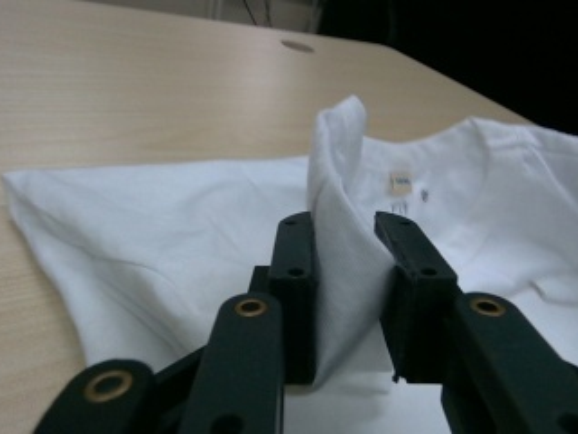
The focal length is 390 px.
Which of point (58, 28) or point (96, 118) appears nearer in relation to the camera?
point (96, 118)

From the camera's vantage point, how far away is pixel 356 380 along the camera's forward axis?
14.5cm

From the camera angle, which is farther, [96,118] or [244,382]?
[96,118]

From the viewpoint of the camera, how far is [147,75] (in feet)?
1.11

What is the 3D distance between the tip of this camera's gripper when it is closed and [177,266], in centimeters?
8.0

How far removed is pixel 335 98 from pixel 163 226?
284 millimetres

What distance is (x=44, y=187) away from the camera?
183mm

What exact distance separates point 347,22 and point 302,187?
1526 millimetres

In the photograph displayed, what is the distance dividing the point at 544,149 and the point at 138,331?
220mm

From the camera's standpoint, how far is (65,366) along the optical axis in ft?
0.42

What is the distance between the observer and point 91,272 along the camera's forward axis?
15.2 centimetres

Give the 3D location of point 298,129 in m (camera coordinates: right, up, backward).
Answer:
(0.009, 0.072, -0.321)

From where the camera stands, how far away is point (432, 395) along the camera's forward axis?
14.6 cm

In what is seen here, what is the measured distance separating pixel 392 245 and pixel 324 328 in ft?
0.08

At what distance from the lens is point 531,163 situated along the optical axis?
0.691 ft

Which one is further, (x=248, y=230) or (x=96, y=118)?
(x=96, y=118)

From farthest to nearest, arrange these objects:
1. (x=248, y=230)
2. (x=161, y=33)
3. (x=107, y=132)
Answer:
1. (x=161, y=33)
2. (x=107, y=132)
3. (x=248, y=230)

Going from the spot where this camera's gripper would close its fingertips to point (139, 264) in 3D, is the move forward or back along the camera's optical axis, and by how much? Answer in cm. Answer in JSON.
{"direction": "forward", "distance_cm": 4.3}

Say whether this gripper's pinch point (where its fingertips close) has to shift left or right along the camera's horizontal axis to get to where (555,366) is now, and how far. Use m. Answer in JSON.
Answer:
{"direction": "right", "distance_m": 0.021}

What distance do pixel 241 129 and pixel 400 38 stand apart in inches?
52.84

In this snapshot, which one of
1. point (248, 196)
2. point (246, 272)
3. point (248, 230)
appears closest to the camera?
point (246, 272)

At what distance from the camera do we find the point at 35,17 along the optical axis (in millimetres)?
393

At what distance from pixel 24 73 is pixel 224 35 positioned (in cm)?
28.2

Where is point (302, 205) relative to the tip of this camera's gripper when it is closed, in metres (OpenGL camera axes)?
(-0.009, 0.014, -0.105)

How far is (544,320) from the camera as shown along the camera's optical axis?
0.635ft

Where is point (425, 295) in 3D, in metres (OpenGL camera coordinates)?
(0.025, -0.015, -0.071)

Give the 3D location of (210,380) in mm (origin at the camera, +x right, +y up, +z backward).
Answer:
(-10, -22, -53)
